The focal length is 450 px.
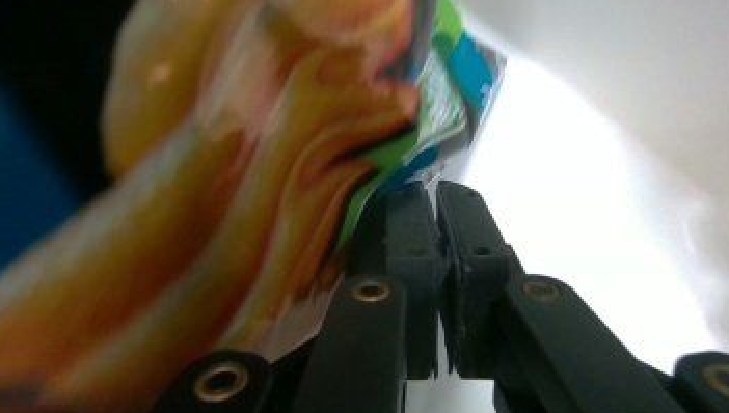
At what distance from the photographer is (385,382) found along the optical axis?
5.5 cm

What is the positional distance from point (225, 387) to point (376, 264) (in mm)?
36

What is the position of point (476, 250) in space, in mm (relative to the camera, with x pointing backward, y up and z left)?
(-81, -8, -20)

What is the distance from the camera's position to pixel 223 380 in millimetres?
61

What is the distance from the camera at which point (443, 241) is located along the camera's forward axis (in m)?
0.09

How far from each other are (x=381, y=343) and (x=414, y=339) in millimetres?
23

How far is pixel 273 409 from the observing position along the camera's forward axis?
0.06 meters

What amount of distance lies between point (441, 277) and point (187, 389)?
0.04 metres

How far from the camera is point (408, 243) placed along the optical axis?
0.278ft

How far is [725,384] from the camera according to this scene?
0.06m

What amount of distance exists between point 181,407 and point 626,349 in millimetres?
56

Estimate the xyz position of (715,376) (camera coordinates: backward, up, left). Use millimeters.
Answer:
(-56, -22, -45)

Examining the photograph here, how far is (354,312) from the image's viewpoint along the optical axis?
0.07 m

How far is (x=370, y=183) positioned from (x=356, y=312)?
0.04 metres

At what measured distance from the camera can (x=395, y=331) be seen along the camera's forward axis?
0.211 ft

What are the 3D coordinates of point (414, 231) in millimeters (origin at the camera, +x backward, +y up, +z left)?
(-89, -5, -10)

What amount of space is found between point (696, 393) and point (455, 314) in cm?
3.7

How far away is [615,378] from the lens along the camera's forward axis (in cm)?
5.4
